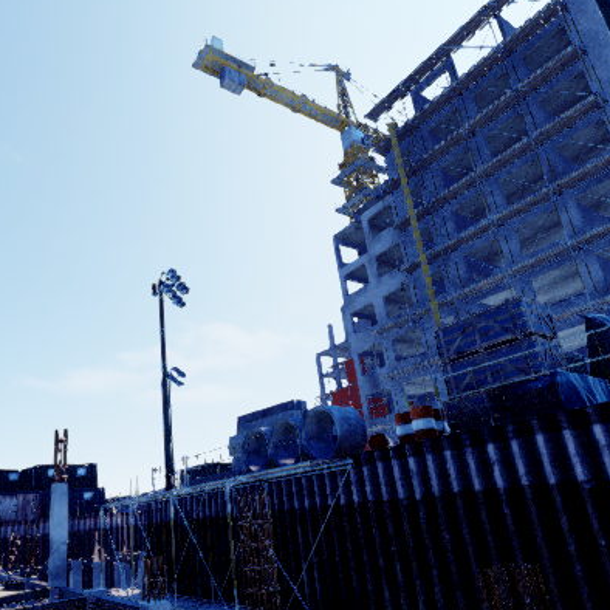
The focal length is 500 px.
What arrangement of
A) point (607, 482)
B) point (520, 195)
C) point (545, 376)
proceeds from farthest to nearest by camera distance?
point (520, 195) > point (545, 376) > point (607, 482)

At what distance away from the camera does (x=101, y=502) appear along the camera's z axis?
45225 mm

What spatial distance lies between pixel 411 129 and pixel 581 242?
18.3m

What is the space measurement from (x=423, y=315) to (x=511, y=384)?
98.6 ft

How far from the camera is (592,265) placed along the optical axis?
3324 cm

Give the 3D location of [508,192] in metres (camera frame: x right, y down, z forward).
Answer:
(15.37, -8.46, 41.63)

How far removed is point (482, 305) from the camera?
131ft

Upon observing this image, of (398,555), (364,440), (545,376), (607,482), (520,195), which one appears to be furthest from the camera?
(520,195)

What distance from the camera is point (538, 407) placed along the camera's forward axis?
1110 cm

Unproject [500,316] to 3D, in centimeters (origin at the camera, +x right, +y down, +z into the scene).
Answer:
(432, 33, 1192)

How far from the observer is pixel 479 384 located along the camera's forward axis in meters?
12.1

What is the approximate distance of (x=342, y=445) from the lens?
48.0ft

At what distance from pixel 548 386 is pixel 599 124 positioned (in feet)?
102

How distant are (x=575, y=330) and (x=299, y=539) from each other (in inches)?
1121

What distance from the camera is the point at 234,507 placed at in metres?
17.0

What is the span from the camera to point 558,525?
9.52m

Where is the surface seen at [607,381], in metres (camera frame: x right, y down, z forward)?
(6.86, 1.84, 12.38)

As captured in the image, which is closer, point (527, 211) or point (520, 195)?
point (527, 211)

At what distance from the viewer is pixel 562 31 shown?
38713 millimetres

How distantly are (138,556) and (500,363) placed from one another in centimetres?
3363

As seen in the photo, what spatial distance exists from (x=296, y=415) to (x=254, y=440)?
154 inches

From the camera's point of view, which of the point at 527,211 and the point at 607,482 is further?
the point at 527,211

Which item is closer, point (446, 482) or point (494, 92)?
point (446, 482)
